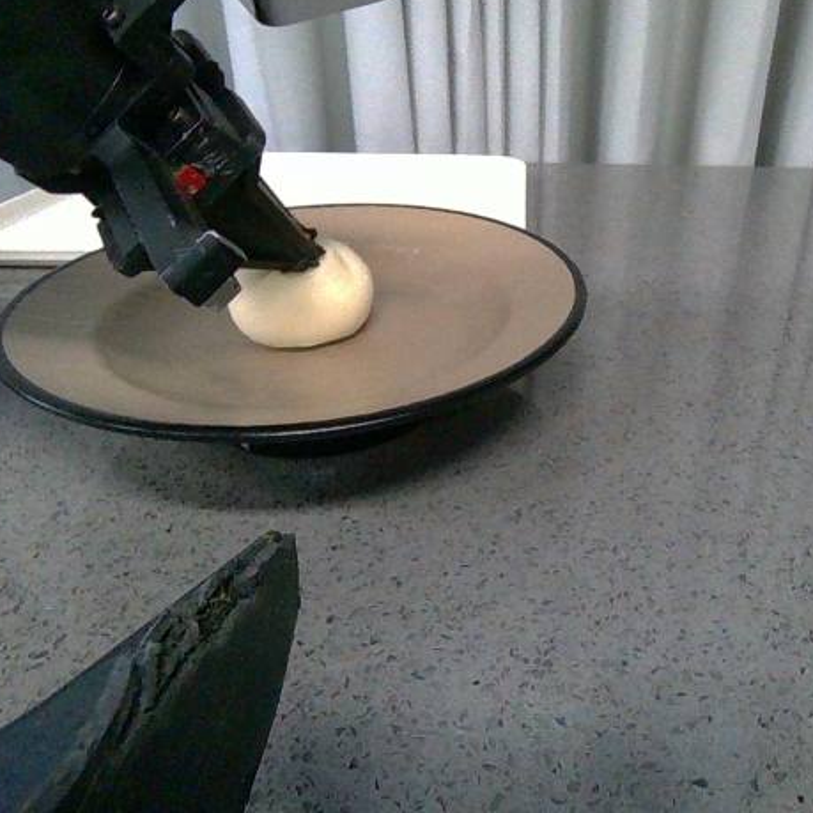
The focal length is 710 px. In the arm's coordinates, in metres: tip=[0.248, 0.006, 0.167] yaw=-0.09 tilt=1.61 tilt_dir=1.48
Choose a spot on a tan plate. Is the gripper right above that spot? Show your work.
Tan plate: pixel (480, 300)
Spot straight below the gripper: below the picture
Gap right in the picture ≈ -0.023 m
Gap up in the picture ≈ 0.225 m
Picture right, in the arm's axes = (cos(yaw), sin(yaw)) = (cos(-0.09), sin(-0.09)) = (0.996, -0.090)
Picture up, in the arm's axes = (-sin(yaw), cos(yaw)) = (0.090, 0.996)
Move = gap right * picture right + gap up * picture up = -0.023 * (0.996, -0.090) + 0.225 * (0.090, 0.996) = (-0.003, 0.226) m
New position = tip + move = (0.248, 0.006) + (-0.003, 0.226) = (0.245, 0.232) m
Length of the move = sqrt((-0.003)^2 + 0.226^2) = 0.226 m
Lined up (within 0.02 m)? 0.226 >= 0.02, so no
